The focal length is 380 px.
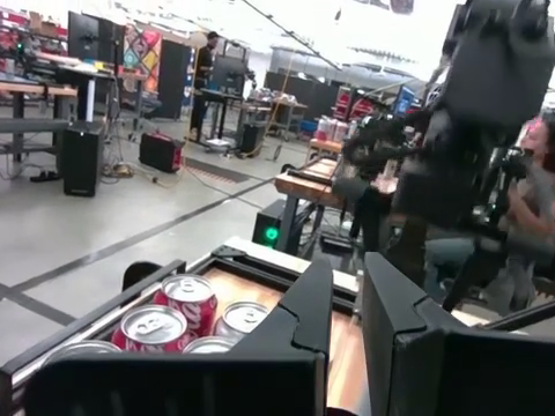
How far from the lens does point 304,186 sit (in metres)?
1.81

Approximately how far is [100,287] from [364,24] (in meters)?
4.59

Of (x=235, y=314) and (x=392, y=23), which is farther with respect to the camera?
(x=392, y=23)

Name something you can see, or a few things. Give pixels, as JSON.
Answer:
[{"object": "person", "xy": [550, 198]}]

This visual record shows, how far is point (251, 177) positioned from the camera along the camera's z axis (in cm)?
513.8

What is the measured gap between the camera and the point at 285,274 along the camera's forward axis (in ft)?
2.66

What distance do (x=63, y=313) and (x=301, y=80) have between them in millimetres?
4543

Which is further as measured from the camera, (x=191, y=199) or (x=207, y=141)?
(x=207, y=141)

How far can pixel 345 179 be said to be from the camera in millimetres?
341

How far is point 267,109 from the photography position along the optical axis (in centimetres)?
560.8

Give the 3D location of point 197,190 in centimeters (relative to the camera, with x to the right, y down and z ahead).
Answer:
(-90.5, -20.3, 429.5)

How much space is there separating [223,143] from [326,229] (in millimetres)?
3324

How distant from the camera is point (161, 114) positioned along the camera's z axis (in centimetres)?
575.2

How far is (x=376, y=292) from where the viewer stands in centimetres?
8.3

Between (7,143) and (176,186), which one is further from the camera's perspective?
(176,186)

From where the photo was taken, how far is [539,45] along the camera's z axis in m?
0.22

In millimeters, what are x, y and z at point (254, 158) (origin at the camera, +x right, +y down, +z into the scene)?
(-359, -794, 6098)

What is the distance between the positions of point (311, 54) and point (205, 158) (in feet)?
7.02
